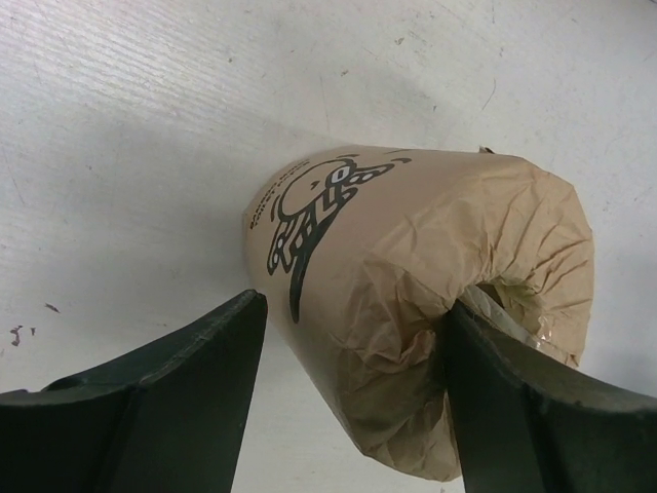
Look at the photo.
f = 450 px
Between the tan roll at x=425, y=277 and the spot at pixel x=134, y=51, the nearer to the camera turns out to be the tan roll at x=425, y=277.
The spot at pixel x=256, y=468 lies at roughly 245 mm from the camera.
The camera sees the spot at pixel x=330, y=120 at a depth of 213 mm.
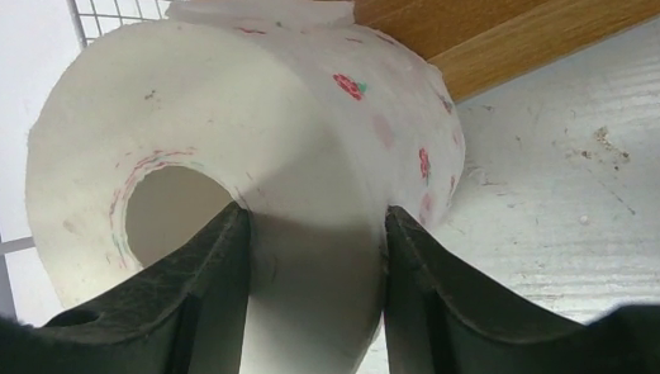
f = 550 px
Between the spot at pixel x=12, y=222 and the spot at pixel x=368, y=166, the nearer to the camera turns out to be the spot at pixel x=368, y=166.
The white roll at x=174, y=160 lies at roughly 138 mm from the camera.
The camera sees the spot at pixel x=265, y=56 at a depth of 124 mm.
